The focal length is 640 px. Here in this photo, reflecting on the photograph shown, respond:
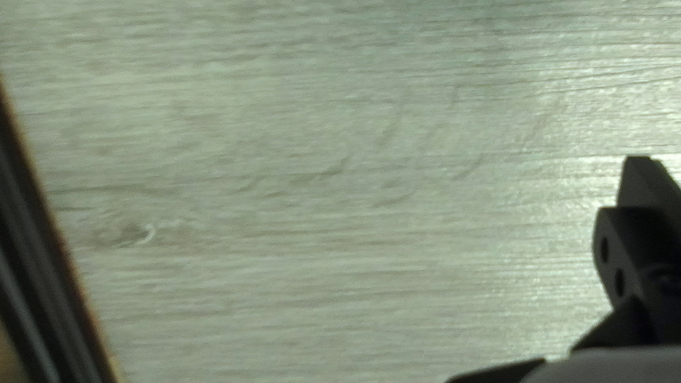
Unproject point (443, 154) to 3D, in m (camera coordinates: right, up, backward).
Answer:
(0.036, 0.013, -0.221)

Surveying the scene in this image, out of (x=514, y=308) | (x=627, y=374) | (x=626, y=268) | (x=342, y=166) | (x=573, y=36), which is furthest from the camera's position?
(x=514, y=308)

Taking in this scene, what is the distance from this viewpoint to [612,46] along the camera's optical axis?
19.8cm

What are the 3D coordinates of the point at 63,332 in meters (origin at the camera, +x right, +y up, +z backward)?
(-0.104, -0.054, -0.258)

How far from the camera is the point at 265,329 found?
0.267m

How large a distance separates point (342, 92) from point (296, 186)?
40mm

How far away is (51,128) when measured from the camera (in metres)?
0.230

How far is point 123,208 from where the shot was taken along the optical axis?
243 millimetres

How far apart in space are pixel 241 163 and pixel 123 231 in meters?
0.055

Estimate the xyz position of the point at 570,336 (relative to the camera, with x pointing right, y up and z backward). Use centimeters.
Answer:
(9.5, -6.0, -25.7)

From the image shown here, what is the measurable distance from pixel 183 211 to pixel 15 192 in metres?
0.053

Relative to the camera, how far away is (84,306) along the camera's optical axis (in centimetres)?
26.2

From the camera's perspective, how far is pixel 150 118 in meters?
0.225

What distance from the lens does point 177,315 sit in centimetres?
26.7

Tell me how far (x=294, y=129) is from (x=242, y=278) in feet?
0.221

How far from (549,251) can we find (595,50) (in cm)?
7.8

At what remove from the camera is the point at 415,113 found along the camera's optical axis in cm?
21.5

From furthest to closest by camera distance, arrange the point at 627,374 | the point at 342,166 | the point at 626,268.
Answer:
the point at 342,166, the point at 626,268, the point at 627,374

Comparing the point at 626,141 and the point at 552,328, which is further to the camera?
the point at 552,328

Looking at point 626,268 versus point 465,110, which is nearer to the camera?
point 626,268

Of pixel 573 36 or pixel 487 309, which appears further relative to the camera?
pixel 487 309

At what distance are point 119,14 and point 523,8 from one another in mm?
124

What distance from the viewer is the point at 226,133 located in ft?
0.738
